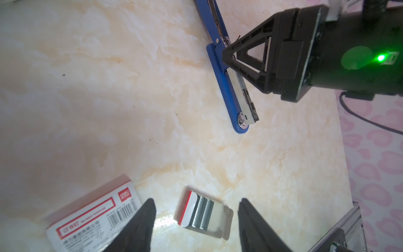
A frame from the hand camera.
What side-to-side motion aligns the claw with the staples seen at [203, 214]? Roughly is fine. Don't use digits.

One centimetre to the right.

From the tips of the fingers, how far forward along the approach axis is the staples seen at [203, 214]? Roughly is fine. Don't use digits.

Six centimetres.

